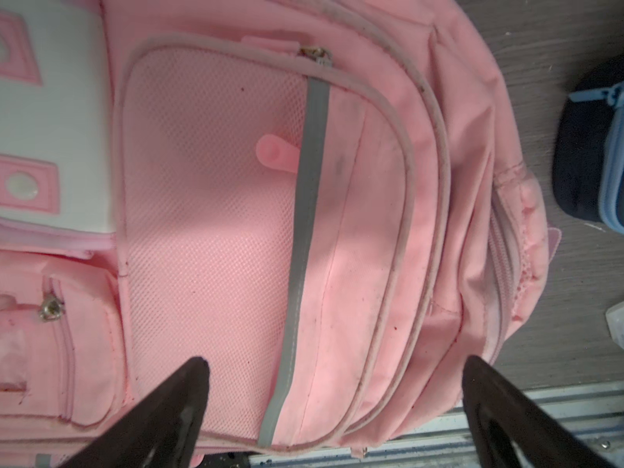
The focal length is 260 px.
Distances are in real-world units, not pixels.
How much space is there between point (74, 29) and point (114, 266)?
0.112 meters

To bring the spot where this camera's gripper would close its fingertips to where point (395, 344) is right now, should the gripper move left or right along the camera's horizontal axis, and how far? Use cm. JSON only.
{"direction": "right", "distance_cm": 4.4}

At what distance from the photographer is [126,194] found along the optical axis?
0.433ft

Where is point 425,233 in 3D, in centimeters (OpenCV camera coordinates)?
(6.0, -0.1, 13.2)

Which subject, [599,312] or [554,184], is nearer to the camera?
[554,184]

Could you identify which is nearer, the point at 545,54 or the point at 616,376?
the point at 545,54

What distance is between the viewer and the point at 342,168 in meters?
0.116

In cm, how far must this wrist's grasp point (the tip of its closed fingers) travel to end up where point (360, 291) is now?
5.0

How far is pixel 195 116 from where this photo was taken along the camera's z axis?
0.381 ft

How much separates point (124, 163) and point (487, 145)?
0.171 metres

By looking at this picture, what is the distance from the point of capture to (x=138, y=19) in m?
0.120

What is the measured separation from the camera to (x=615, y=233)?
19.0 centimetres

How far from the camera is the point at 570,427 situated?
0.261 metres

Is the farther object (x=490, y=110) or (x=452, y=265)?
(x=452, y=265)

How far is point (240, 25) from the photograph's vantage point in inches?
4.58

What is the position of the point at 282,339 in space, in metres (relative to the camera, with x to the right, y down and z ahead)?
(-0.015, 0.055, 0.150)

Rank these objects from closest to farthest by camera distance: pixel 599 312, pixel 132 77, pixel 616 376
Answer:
pixel 132 77, pixel 599 312, pixel 616 376

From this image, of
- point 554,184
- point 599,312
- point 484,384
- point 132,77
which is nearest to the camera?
point 484,384

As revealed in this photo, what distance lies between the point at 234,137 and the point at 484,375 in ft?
0.416

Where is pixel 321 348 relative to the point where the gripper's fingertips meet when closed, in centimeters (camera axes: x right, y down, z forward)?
(0.0, 1.4, 5.7)

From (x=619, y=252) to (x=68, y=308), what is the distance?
39.4cm

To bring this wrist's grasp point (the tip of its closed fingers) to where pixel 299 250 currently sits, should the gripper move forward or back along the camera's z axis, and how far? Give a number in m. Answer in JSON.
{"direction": "forward", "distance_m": 0.035}

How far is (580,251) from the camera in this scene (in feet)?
0.645

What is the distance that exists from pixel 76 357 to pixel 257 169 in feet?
0.542

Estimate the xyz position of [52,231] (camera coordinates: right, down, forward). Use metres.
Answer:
(-0.134, -0.001, 0.146)

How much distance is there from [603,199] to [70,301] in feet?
1.050

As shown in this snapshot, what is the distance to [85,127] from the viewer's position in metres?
0.132
